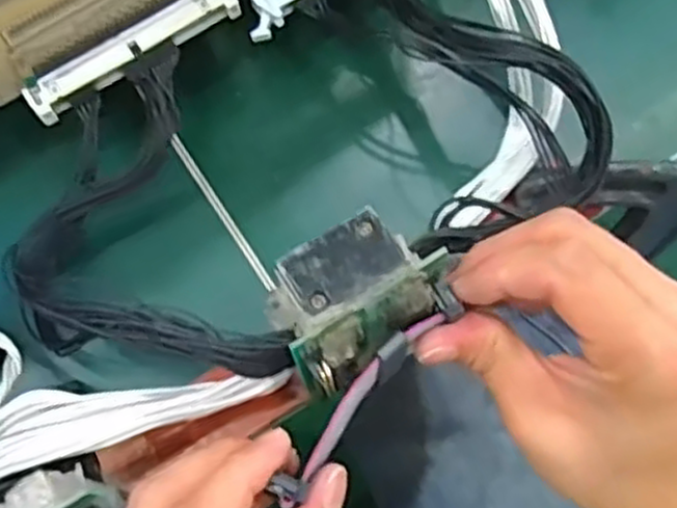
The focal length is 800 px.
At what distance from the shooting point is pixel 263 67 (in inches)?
15.72

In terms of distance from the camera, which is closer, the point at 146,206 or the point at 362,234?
the point at 362,234

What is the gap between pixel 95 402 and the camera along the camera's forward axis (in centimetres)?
30.2

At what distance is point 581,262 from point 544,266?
1.2 cm

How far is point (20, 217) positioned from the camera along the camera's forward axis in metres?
0.367

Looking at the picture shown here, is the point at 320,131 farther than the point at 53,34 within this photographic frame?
Yes

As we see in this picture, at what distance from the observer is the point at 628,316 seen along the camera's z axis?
0.253 m

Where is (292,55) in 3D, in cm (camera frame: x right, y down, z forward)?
(-2.3, -10.0, 40.4)

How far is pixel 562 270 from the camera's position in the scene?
0.257m

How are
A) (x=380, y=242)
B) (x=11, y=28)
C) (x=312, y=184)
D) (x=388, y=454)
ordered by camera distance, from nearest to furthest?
(x=380, y=242)
(x=11, y=28)
(x=312, y=184)
(x=388, y=454)

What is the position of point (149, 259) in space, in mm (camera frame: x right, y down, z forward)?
(-86, 2, 362)

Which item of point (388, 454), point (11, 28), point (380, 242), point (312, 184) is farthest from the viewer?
point (388, 454)

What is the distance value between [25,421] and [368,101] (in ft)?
0.688

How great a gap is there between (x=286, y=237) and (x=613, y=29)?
0.195 meters

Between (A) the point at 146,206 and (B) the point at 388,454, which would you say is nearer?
(A) the point at 146,206

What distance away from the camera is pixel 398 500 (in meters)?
0.548

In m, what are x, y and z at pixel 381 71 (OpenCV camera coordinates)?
(0.021, -0.090, 0.396)

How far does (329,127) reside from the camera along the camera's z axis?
0.384m

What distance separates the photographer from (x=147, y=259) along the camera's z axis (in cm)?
36.2

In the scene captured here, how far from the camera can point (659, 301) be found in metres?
0.266

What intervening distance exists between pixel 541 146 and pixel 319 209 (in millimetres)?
102

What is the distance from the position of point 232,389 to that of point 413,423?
0.202 meters

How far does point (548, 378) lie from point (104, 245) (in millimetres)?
196
